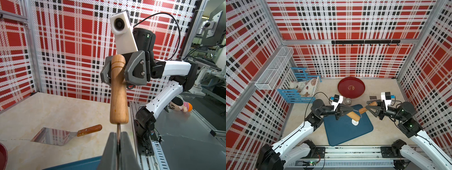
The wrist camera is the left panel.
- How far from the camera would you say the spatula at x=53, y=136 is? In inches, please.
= 17.7
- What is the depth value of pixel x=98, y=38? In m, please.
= 0.652
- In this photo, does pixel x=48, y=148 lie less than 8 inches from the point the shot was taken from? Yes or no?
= no
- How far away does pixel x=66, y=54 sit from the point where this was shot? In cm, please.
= 70.8
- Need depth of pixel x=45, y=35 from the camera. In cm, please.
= 67.3
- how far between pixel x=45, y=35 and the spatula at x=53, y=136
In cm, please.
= 61.1
